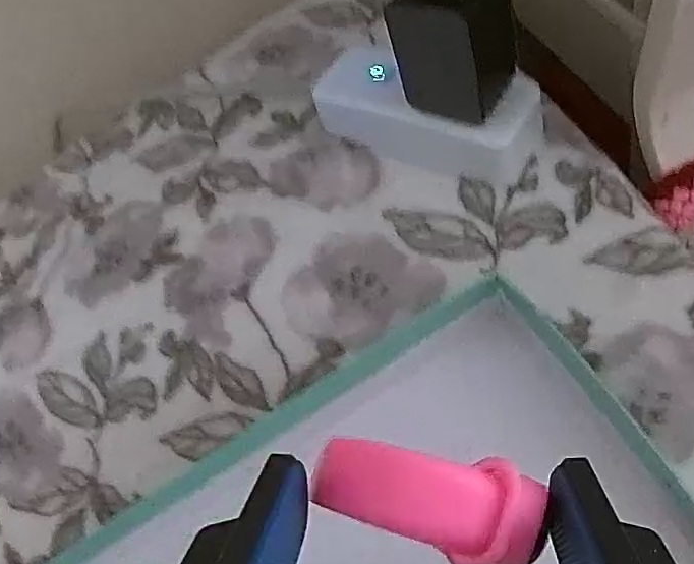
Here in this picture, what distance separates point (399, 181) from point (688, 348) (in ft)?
0.53

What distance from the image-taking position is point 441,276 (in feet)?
0.92

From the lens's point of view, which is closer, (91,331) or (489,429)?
(489,429)

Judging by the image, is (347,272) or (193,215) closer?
(347,272)

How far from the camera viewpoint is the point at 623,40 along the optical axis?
13.03 inches

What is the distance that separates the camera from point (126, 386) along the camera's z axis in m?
0.31

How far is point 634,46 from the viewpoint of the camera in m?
0.33

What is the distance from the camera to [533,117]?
28.6cm

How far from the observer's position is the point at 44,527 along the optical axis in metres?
0.28

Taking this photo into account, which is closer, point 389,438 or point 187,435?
point 389,438

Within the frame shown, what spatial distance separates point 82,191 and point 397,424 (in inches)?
10.76

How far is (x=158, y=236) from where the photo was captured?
13.75 inches

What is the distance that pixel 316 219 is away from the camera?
319mm

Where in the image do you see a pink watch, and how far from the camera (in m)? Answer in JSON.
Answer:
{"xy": [424, 506], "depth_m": 0.108}

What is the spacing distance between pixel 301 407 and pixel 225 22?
331 mm

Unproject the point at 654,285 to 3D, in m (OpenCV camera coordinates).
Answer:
(0.131, 0.001, 0.246)

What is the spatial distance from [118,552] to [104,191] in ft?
0.76

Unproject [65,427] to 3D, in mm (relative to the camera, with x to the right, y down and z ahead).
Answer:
(-153, 76, 307)
